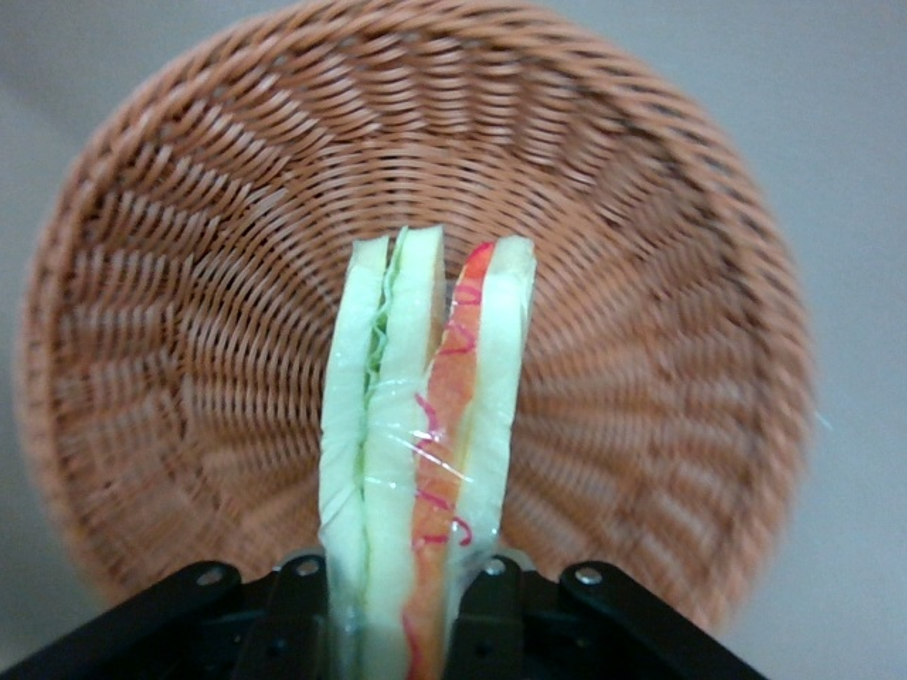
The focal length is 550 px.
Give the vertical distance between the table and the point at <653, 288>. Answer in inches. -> around 0.7 in
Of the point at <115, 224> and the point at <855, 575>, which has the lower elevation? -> the point at <855, 575>
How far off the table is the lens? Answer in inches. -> around 9.8 in
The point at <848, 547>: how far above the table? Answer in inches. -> around 0.0 in
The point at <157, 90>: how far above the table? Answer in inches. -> around 2.1 in
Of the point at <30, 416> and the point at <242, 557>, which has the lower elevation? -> the point at <242, 557>
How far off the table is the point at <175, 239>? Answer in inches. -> around 0.8 in
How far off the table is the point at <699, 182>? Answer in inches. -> around 2.2 in
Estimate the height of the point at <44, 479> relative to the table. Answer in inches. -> around 2.1 in
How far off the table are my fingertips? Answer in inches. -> around 3.8 in
